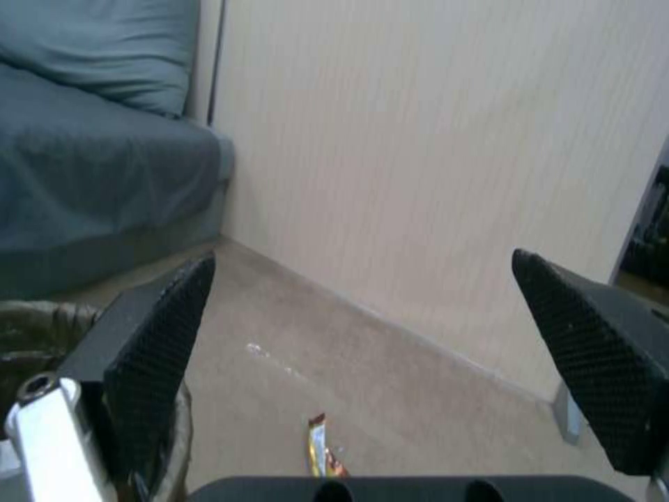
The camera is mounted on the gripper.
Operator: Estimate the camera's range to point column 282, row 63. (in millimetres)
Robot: 1106 millimetres
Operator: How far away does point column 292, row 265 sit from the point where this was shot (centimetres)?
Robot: 123.6 centimetres
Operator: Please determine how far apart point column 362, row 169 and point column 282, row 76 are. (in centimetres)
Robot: 35.1 centimetres
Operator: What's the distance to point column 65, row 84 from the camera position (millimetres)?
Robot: 971 millimetres
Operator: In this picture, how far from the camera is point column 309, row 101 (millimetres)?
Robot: 1098 millimetres
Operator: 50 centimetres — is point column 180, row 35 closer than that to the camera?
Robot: Nope
